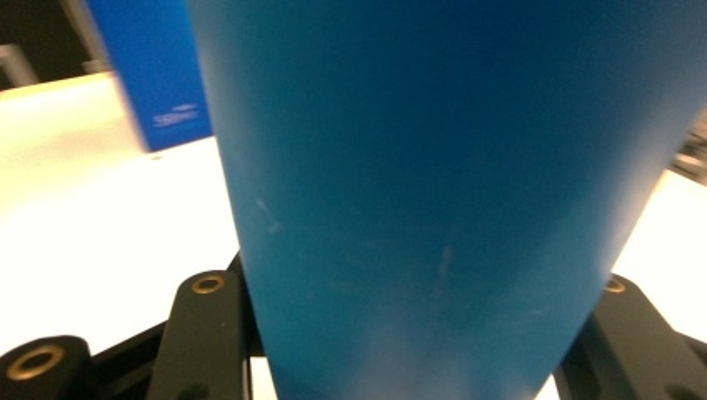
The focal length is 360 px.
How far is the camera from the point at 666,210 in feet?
1.012

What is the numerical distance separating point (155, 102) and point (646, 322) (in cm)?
36.1

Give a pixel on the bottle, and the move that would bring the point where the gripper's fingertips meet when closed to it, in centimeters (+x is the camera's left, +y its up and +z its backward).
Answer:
(451, 192), offset (-0.3, 0.9, 6.9)

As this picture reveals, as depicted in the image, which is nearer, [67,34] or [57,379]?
[57,379]

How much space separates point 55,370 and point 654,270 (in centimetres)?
33.3

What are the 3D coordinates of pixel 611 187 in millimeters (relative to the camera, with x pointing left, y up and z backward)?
(-32, 2, -45)

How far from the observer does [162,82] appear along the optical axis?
0.316 meters

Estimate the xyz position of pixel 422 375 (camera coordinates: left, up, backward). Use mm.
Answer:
(-13, -32, -66)

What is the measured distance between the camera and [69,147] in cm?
35.0

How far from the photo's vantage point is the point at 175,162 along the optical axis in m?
0.337

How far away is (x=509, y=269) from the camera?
0.050m

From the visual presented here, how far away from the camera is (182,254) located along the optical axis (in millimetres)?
255

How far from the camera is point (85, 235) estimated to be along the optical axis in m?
0.265

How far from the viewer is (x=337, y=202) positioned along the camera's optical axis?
46 millimetres

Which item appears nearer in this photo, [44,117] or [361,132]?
[361,132]

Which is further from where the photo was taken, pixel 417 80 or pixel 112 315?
pixel 112 315

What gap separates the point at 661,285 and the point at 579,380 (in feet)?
0.807

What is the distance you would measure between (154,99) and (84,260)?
0.150 meters
